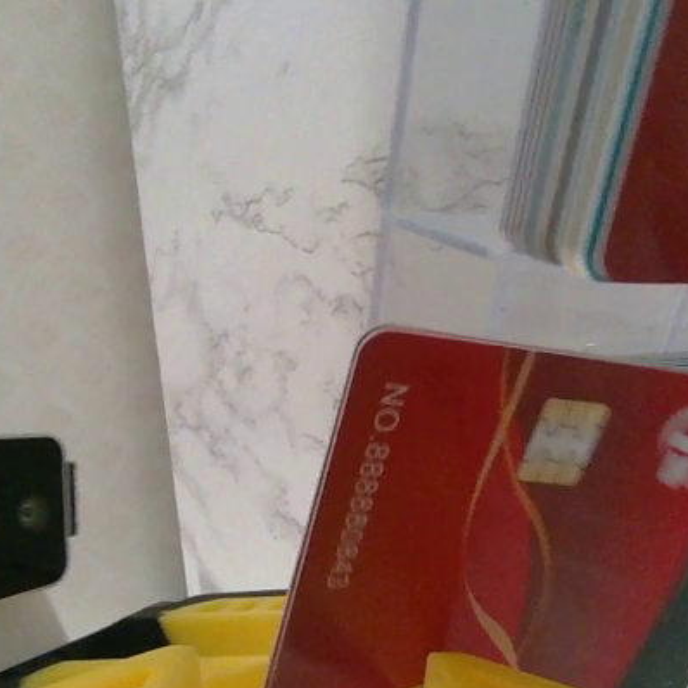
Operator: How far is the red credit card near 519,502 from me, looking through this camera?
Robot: Approximately 8.2 cm.
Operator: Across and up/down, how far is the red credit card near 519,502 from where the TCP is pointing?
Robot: Right by 2.5 cm and up by 2.8 cm.
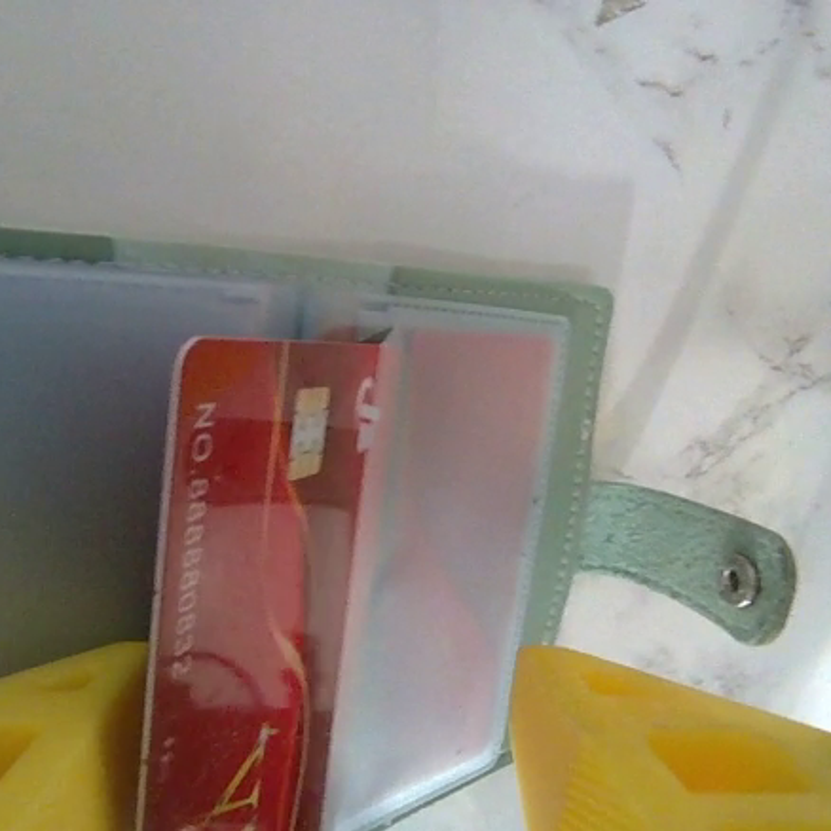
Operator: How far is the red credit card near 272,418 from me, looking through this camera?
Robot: Approximately 8.1 cm.
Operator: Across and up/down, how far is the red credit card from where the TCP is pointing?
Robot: Left by 0.7 cm and up by 3.6 cm.
